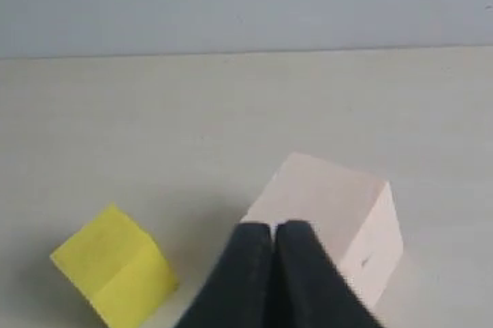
1. What is the longest measurement of the bright yellow cube located at (110, 260)?
(A) 13.7 cm
(B) 22.9 cm
(C) 8.2 cm
(D) 38.2 cm
C
2. what is distance of the largest pale wood cube located at (346, 203) to the camera
(A) 22.6 cm
(B) 45.5 cm
(C) 91.5 cm
B
3. How far from the largest pale wood cube located at (346, 203) is the bright yellow cube located at (110, 260)?
(A) 17.8 cm
(B) 11.6 cm
A
